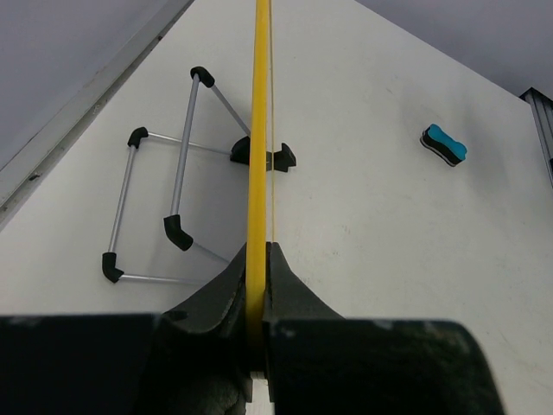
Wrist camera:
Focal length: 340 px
Pixel 74,120 lies at roughly 0.356 m from the camera.
Judging by eye, pixel 433,247 is 0.436 m from the camera.
Pixel 473,328 is at a depth of 0.399 m.
Of pixel 422,74 and pixel 214,247, nearest the camera position is pixel 214,247.
The distance of pixel 433,247 from pixel 473,328 is about 0.103 m.
Comparing pixel 327,262 and pixel 217,54, the more distant object is pixel 217,54.
